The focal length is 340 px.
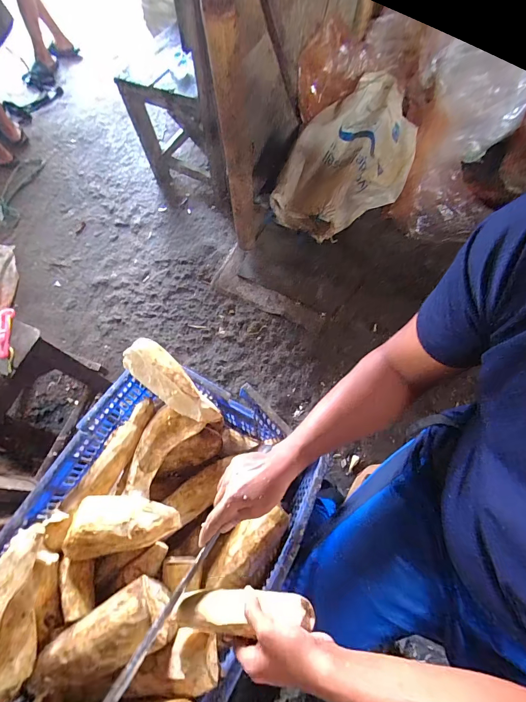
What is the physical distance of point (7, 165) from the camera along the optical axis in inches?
66.87

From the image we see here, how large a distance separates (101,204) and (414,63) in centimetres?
154.6

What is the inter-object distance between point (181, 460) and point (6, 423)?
1061 millimetres

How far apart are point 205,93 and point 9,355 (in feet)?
3.263

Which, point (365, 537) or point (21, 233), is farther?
point (21, 233)

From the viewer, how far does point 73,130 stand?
69.90 inches

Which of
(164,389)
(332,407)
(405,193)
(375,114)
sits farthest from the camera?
(405,193)

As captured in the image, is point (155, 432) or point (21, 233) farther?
point (21, 233)

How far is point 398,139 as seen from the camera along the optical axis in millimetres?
1295

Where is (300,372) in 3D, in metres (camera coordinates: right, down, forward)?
(0.144, 0.080, 1.294)

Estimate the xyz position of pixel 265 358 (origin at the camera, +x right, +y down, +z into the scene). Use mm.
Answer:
(11, 31, 1336)

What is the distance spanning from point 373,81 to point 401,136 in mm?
214

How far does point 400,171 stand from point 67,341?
150.9 cm

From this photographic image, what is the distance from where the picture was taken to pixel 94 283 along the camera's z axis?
4.943 feet

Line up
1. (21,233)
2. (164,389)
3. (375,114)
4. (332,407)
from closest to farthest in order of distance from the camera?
(332,407)
(164,389)
(375,114)
(21,233)

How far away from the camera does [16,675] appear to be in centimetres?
45.7

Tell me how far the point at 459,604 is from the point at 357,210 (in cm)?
125.9

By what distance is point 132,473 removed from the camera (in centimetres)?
62.4

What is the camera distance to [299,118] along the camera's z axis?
132.5cm

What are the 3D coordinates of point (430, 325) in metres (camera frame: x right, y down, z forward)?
(0.189, -0.028, 0.384)

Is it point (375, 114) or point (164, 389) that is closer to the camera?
point (164, 389)

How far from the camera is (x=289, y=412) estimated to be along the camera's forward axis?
1256 mm

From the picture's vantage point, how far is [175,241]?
158.9cm
